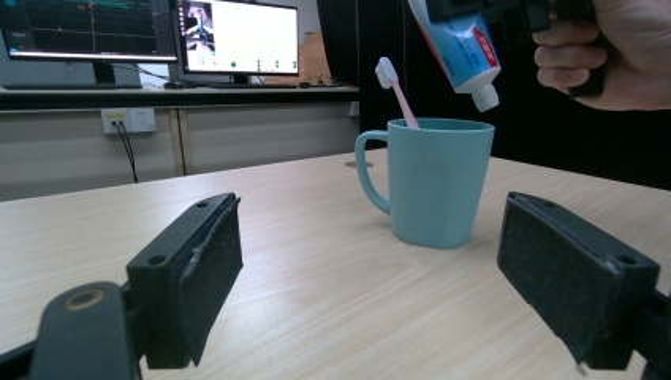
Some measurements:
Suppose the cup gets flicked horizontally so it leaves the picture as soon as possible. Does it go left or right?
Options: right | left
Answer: right
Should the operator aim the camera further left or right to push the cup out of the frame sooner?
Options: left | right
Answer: left
